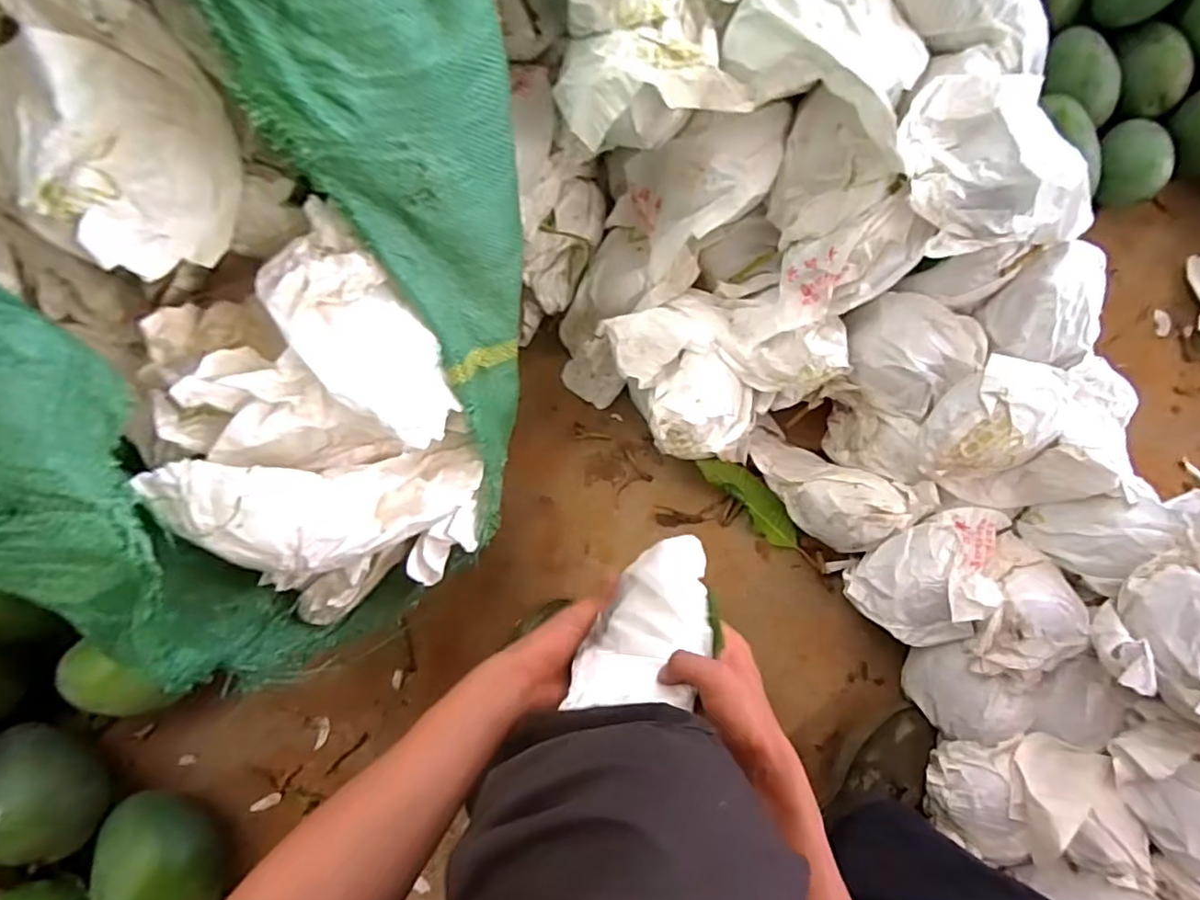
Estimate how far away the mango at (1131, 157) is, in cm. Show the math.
Edges: (1134, 118), (1134, 205)
Real span ~ 11.0 cm
Apparent span = 205 - 118 = 87 px
Focal length ~ 610 px
Distance from the camera = focal length * real span / apparent span = 610 * 11.0 / 87 = 77.1 cm
